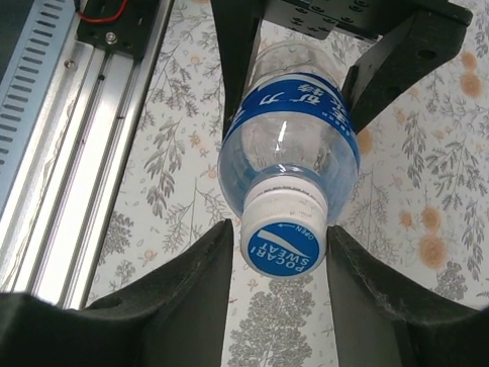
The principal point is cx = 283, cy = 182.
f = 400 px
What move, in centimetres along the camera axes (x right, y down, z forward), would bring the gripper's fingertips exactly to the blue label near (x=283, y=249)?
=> 0.2, 0.3, -1.7
